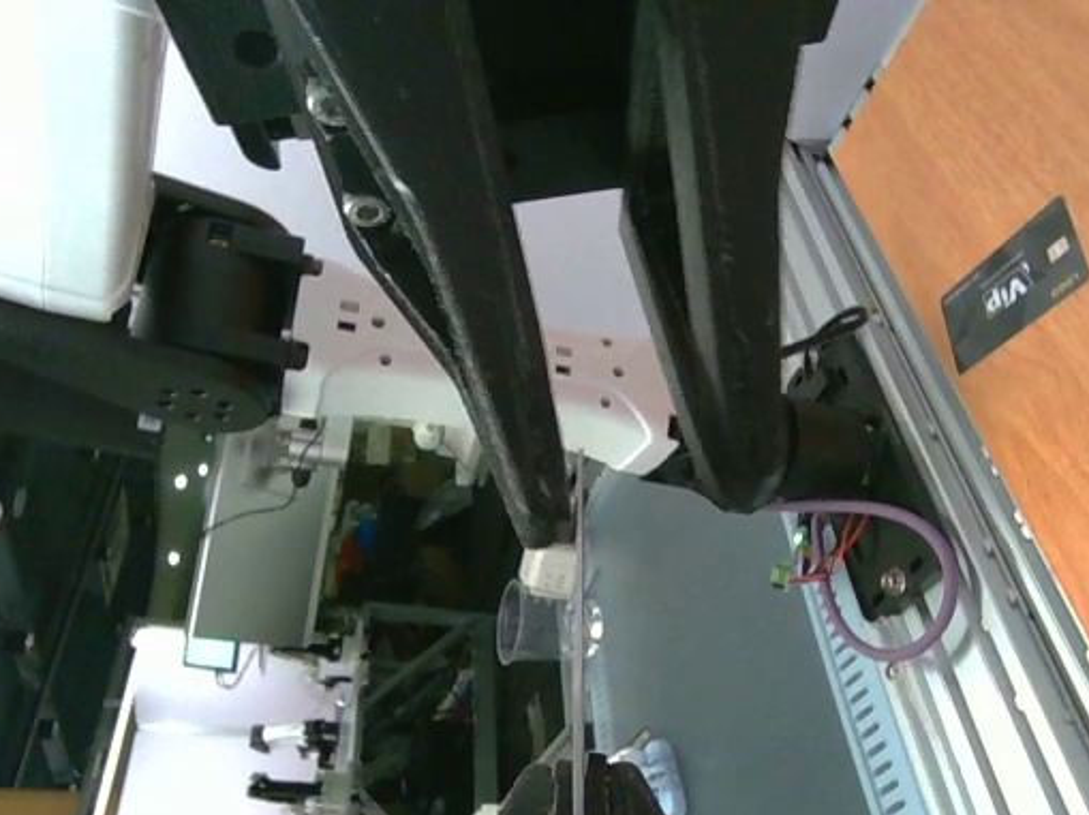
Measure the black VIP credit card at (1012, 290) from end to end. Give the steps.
Actual size ~ 8.2 cm
Edge pixels: (952, 343), (1076, 235)
Apparent size = sqrt((1076 - 952)**2 + (343 - 235)**2) = 164 px
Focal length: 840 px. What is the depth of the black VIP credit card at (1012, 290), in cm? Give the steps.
Depth = focal length * actual size / apparent size = 840 * 8.2 / 164 = 42.0 cm
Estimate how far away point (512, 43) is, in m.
0.128
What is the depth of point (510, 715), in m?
3.352
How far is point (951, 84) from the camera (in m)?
0.496
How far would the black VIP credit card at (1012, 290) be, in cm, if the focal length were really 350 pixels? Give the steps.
Depth = focal length * actual size / apparent size = 350 * 8.2 / 164 = 17.5 cm
